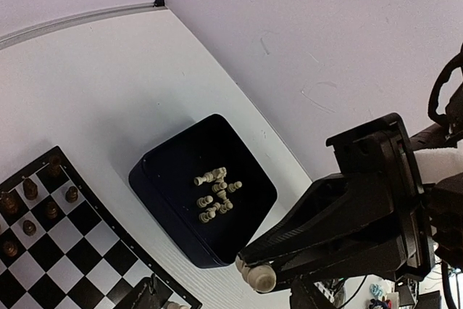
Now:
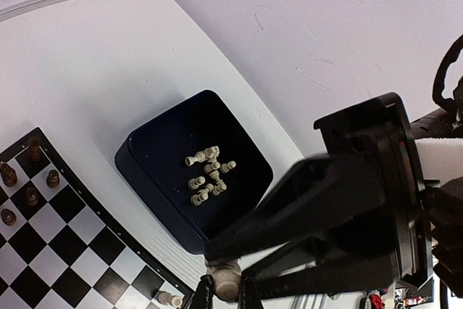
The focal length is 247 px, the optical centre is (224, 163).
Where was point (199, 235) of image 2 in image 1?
[207, 250]
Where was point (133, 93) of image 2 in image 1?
[146, 115]
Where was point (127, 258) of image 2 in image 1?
[139, 270]
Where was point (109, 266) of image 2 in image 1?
[122, 277]
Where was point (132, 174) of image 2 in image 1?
[145, 192]
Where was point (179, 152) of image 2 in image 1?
[188, 173]
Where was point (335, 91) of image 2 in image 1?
[337, 112]
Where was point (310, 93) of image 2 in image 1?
[314, 116]
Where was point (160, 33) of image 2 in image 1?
[171, 57]
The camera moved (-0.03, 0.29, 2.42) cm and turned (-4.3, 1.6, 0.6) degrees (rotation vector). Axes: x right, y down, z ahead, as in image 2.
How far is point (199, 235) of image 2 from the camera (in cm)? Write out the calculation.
Match in image 1: (207, 250)
Lens distortion: small
Corrected for the turn = (207, 250) rotated by (4.3, -1.6, -0.6) degrees = (201, 230)
Disparity in y = 230 − 235 = -5 px, too small to triangulate
Estimated depth ≈ 28.1 cm
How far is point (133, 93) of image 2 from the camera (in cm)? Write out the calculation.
Match in image 1: (146, 115)
Lens distortion: too large to triangulate
Estimated depth ≈ 35.3 cm
